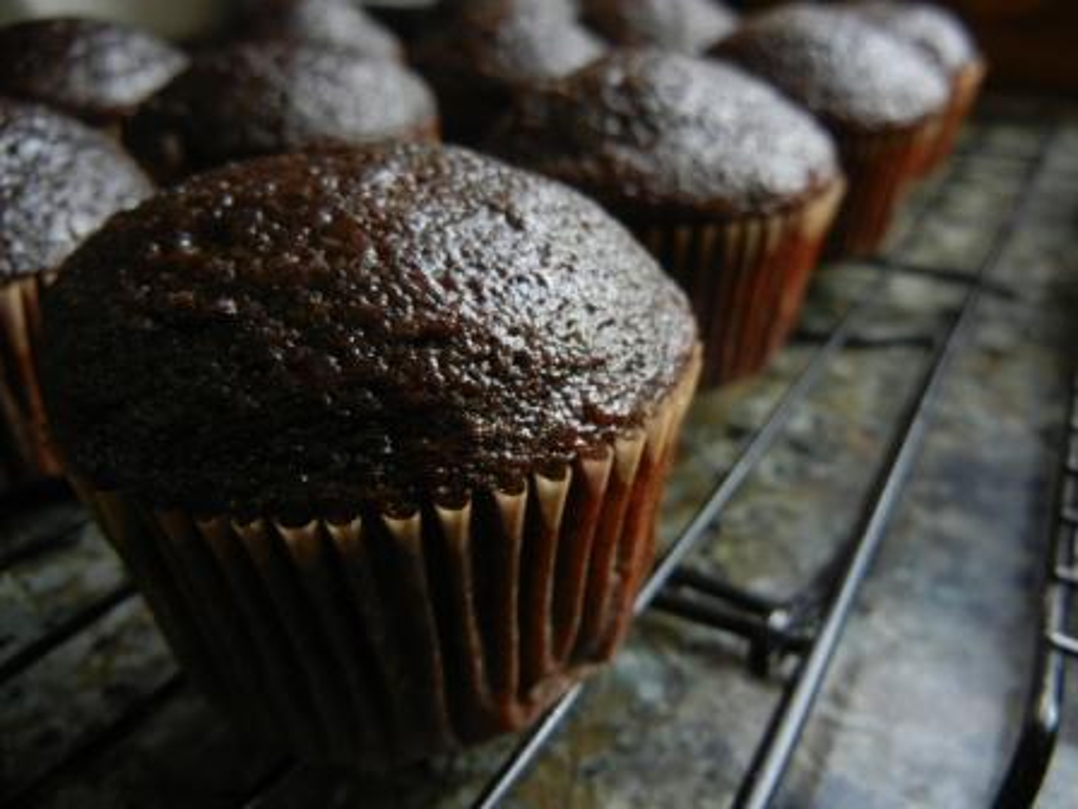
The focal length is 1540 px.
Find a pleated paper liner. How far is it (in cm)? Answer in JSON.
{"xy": [405, 603], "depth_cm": 16.0}
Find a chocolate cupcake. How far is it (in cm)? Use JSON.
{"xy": [376, 434], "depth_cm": 15.4}
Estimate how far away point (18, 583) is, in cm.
21.6
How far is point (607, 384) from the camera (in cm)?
16.5
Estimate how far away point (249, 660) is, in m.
0.172
